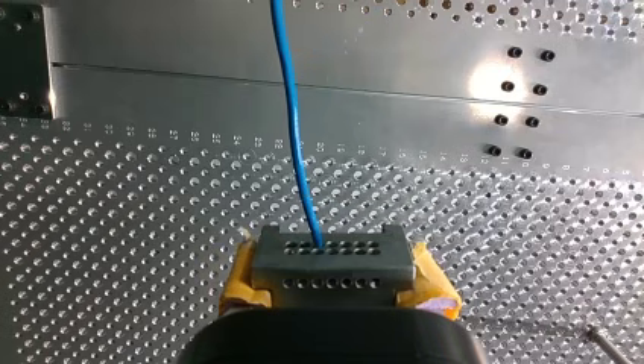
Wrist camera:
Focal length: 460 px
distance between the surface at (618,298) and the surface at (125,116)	53.9 cm
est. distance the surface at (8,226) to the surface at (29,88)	14.5 cm
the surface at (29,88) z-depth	41.7 cm
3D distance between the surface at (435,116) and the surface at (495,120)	5.7 cm
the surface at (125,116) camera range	42.9 cm
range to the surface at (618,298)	49.2 cm
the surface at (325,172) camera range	44.7 cm
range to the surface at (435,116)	43.1 cm
